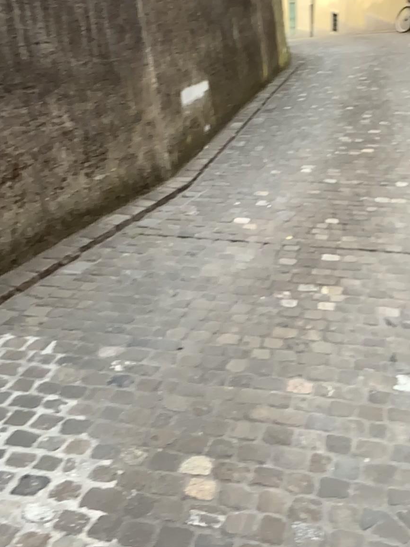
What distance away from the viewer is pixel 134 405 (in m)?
2.68

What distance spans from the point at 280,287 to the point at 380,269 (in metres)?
0.54

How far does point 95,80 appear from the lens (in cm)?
450

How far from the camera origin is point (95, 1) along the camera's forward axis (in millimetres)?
4466

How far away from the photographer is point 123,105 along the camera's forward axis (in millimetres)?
4818

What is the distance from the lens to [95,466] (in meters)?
2.37

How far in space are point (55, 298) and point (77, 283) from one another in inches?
7.0

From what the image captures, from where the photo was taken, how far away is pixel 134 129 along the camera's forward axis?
16.3 ft

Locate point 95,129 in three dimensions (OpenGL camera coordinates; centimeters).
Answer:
(-65, 85, -452)

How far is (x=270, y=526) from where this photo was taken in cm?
210

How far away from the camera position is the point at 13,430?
8.38 ft

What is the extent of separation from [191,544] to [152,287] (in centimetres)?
175

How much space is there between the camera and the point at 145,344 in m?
3.11

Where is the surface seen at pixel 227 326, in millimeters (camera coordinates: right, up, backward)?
(95, -223, -3236)

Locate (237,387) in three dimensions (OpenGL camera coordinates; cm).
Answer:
(12, -41, -277)
